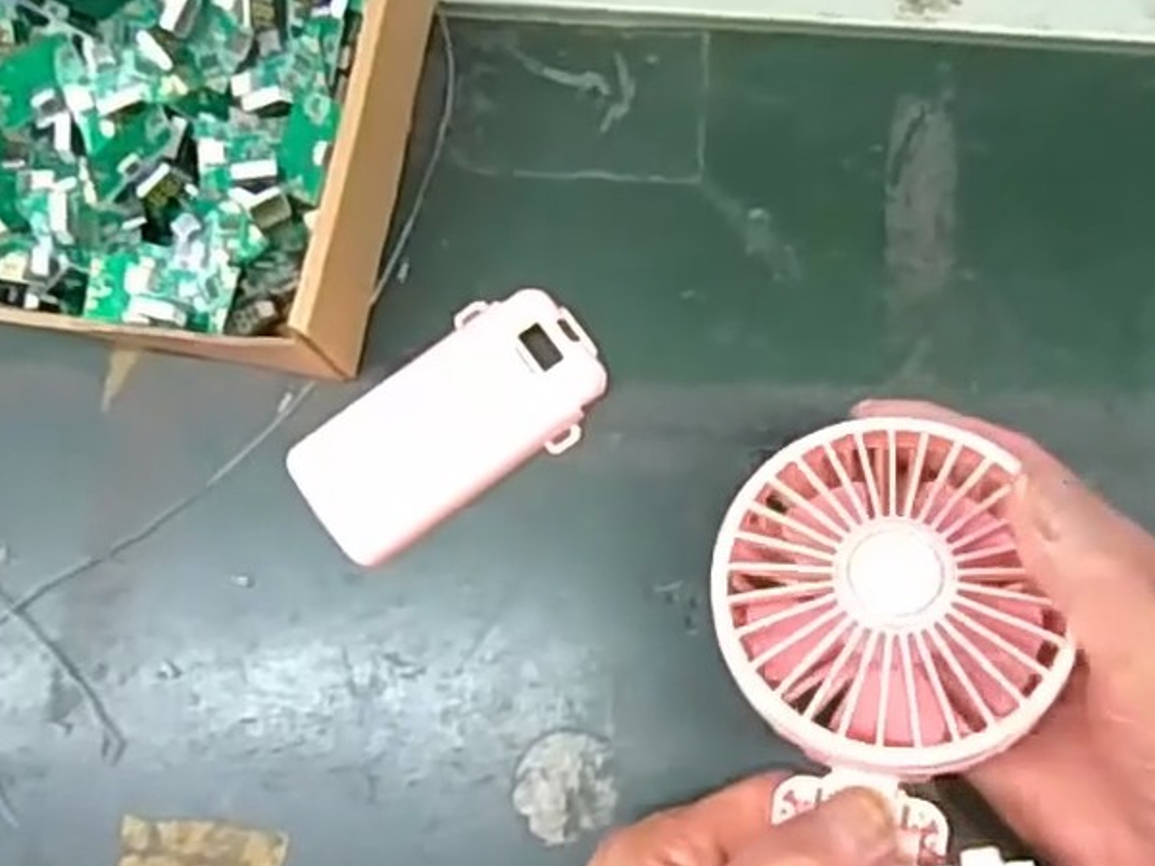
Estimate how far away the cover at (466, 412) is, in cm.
37.0
